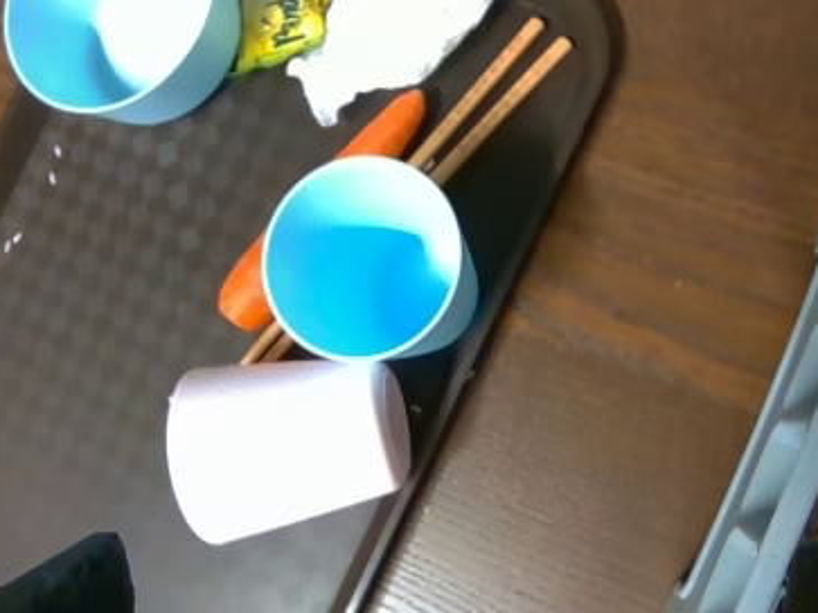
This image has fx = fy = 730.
Working up from the photo's lower edge, would the cup @ (x=287, y=431) be met later than the carrot @ (x=381, y=140)?
no
Suppose someone pokes the brown serving tray @ (x=66, y=321) so it slides left in the picture; does it go toward the centre or away from the centre of the frame?
away from the centre
Someone who gets it wrong says the carrot @ (x=381, y=140) is on which side of the gripper in the camera view, left or right?
right
